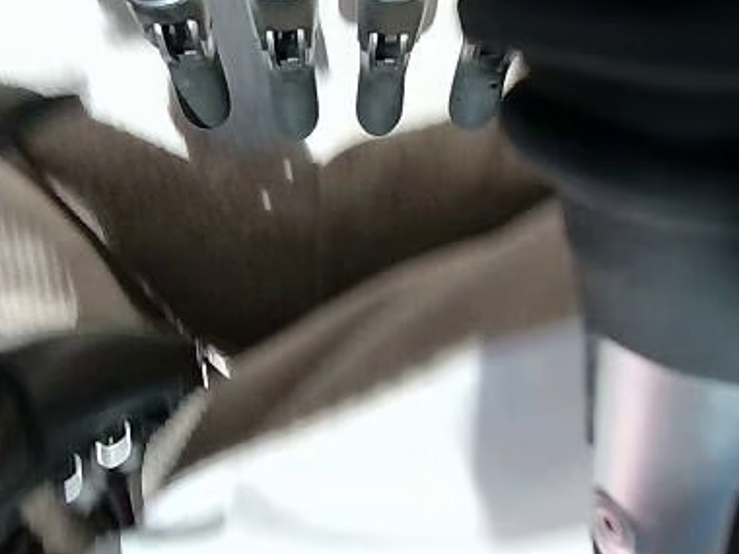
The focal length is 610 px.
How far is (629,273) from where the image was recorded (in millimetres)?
72

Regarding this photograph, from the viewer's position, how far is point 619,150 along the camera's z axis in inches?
2.52

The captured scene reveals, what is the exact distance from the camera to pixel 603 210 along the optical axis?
0.069 metres

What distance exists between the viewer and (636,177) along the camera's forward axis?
64 millimetres

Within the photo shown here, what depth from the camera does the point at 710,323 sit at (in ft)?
0.227

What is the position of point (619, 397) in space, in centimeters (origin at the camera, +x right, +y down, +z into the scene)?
(3.2, 1.6, 8.4)

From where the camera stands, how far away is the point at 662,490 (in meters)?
0.087

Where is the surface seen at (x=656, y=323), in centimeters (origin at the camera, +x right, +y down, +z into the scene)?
(3.2, 0.5, 7.3)

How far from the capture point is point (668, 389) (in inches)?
3.06

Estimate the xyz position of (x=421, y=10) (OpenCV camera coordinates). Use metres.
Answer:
(0.013, -0.067, 0.156)

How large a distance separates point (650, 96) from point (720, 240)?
0.015 metres

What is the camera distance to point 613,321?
0.078 meters

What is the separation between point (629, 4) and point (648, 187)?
1.7 cm

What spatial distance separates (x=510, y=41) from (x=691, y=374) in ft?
0.139

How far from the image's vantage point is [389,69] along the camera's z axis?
17.1 centimetres

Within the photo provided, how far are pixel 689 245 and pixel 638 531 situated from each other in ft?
0.164

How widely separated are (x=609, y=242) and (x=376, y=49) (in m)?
0.112
